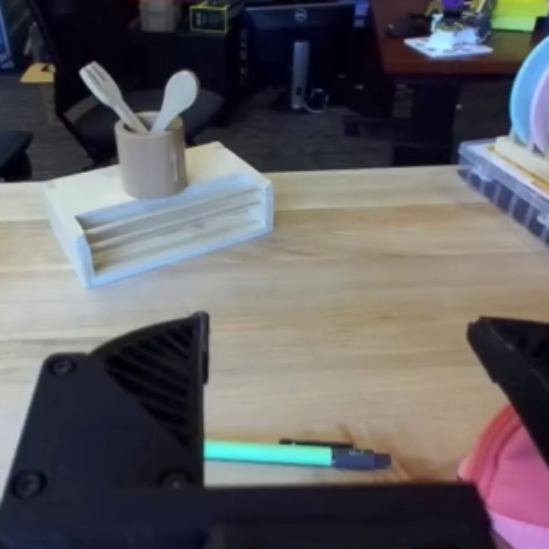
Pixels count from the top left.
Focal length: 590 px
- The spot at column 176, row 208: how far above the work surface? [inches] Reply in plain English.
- It's 1.7 inches up.
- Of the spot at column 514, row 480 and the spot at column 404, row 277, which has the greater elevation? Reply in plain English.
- It's the spot at column 514, row 480.
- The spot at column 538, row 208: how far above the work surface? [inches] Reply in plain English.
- It's 1.1 inches up.
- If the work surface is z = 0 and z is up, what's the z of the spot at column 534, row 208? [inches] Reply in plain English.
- It's 1.0 inches up.
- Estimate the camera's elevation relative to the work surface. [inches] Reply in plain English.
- The camera is at 11.4 inches.
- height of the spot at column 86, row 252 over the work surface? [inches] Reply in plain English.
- Its height is 1.4 inches.
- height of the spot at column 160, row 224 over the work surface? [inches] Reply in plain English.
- It's 1.4 inches up.
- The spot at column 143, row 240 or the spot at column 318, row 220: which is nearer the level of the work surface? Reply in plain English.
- It's the spot at column 318, row 220.
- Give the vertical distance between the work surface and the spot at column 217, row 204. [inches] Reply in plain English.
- It's 1.5 inches up.
